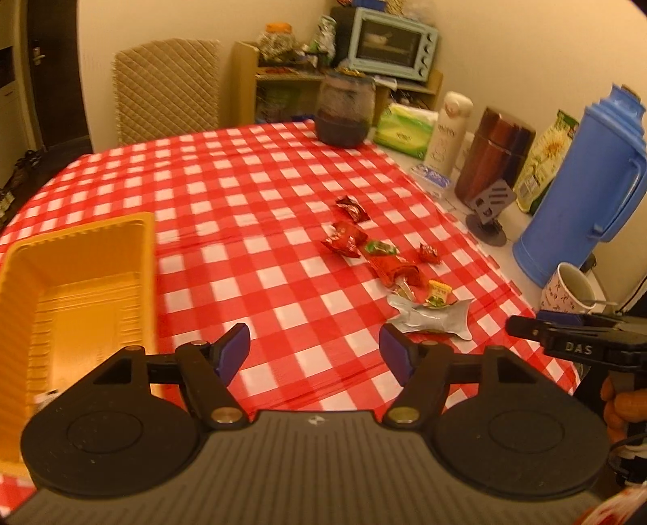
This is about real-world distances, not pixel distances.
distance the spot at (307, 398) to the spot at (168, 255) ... 23.9 cm.
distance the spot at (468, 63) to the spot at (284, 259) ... 127.8 cm.
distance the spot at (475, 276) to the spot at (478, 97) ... 106.5 cm.
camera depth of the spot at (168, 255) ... 34.6 cm.
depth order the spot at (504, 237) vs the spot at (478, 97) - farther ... The spot at (478, 97).
